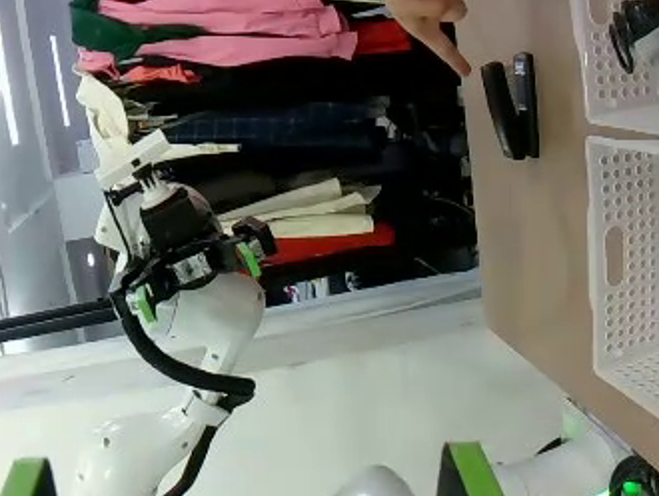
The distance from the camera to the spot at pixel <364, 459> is 2.175 meters.
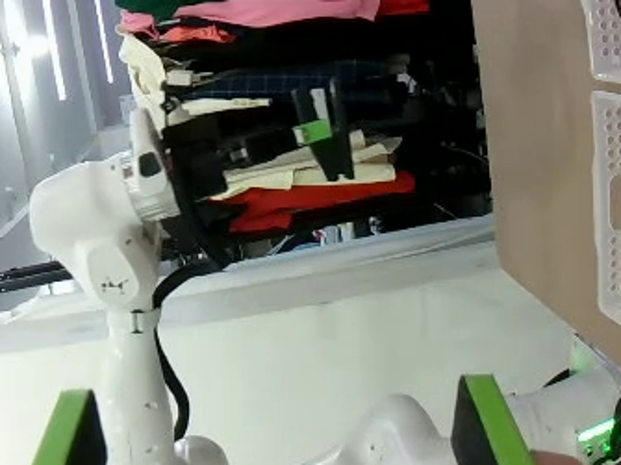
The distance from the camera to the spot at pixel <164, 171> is 0.687 meters.
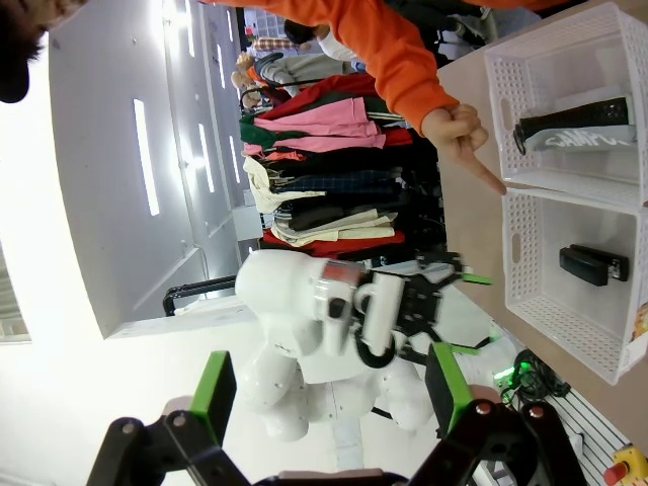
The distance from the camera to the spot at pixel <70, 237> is 1.786 meters.
